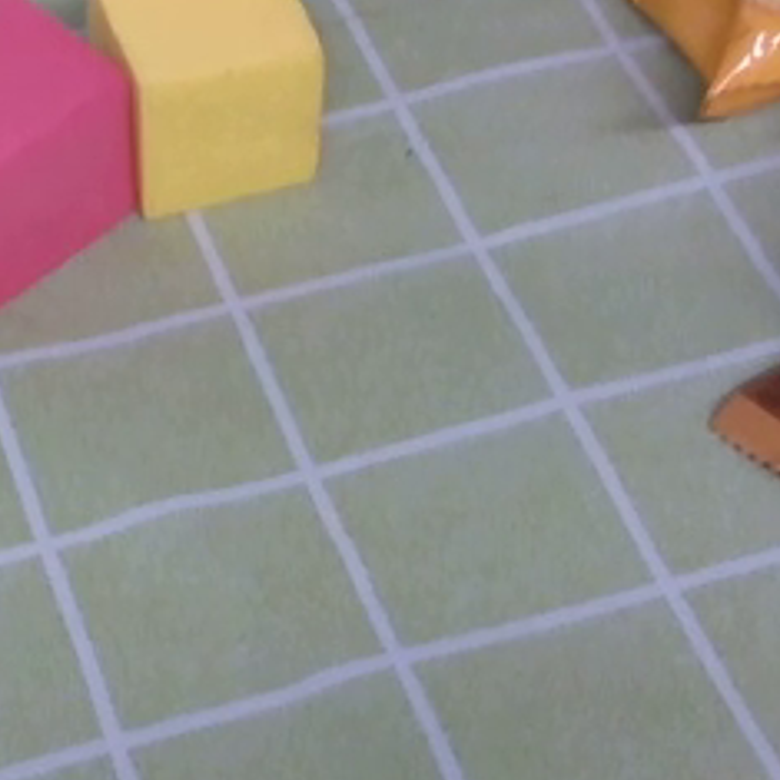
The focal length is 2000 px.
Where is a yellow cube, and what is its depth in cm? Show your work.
Pixel: (204, 14)
Edge pixels: (138, 86), (315, 42)
Size in the image = √((315 − 138)² + (86 − 42)²) = 182 px
True size ≈ 3.4 cm
Distance = focal length × true size / size in the image = 2000 × 3.4 / 182 = 37.4 cm
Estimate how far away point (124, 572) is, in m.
0.347
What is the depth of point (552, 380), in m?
0.372
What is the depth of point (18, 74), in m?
0.367
